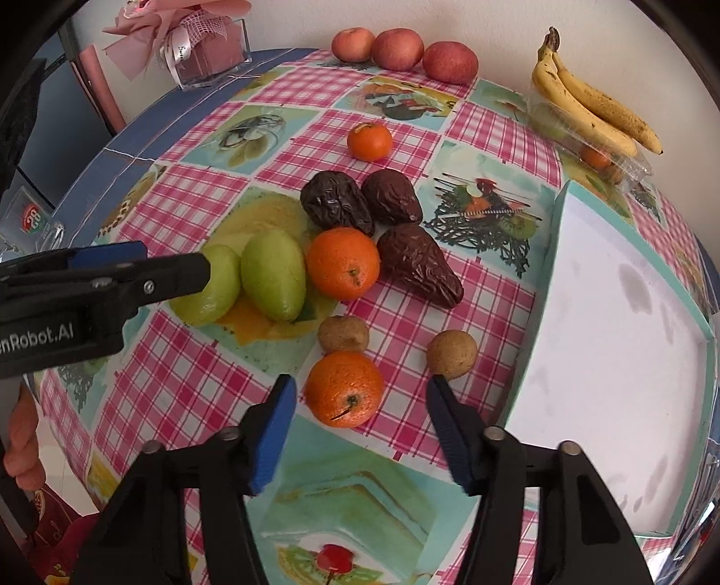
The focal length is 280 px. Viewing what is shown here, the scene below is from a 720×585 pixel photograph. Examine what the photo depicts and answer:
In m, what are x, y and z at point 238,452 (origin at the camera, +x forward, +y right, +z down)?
(0.068, -0.035, 0.042)

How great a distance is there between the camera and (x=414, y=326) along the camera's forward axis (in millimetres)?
149

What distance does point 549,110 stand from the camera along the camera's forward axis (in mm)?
180

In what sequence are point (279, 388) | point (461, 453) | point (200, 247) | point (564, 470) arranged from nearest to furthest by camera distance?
point (564, 470) → point (461, 453) → point (279, 388) → point (200, 247)

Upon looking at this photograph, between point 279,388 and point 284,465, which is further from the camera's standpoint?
point 284,465

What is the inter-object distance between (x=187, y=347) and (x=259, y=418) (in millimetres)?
98

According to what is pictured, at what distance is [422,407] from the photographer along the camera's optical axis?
0.133 m

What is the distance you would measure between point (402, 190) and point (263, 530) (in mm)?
208

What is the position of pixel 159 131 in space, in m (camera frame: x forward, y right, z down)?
(0.253, -0.285, -0.254)

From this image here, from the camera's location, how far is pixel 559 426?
12.1 cm

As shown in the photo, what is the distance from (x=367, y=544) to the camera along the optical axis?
10.4cm

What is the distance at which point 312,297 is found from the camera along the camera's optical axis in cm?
15.6

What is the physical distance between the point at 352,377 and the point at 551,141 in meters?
0.341

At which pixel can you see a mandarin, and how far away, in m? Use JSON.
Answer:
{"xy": [369, 141], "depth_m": 0.175}

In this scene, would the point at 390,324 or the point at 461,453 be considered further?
the point at 390,324

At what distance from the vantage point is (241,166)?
200 mm

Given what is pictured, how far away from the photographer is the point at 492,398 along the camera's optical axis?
5.23 inches

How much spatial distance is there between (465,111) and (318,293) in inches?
10.10
